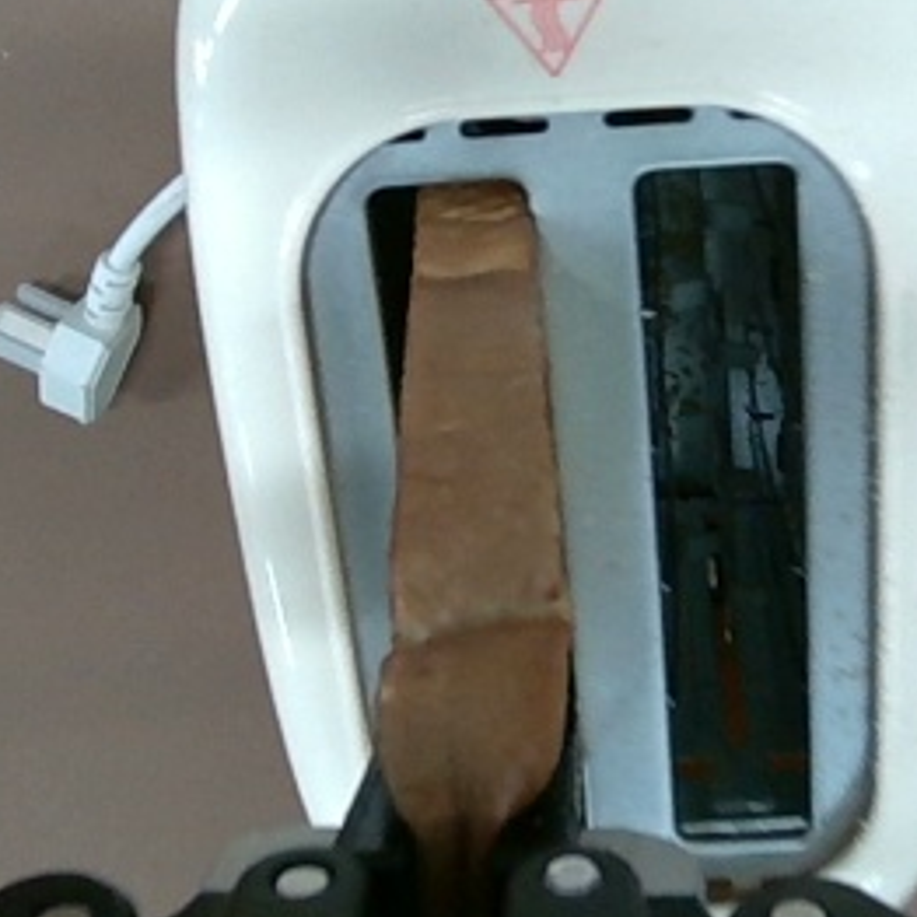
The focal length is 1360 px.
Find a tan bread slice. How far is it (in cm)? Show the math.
Position in the image: (484, 610)
Opposite edges: (397, 628), (568, 639)
Size in pixels = sqrt((568 - 397)^2 + (639 - 628)^2) = 171 px
Actual size: about 1.9 cm
Depth = focal length * actual size / size in pixels = 1360 * 1.9 / 171 = 15.1 cm
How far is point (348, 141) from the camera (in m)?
0.20
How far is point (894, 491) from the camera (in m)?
0.22
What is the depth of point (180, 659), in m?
0.43
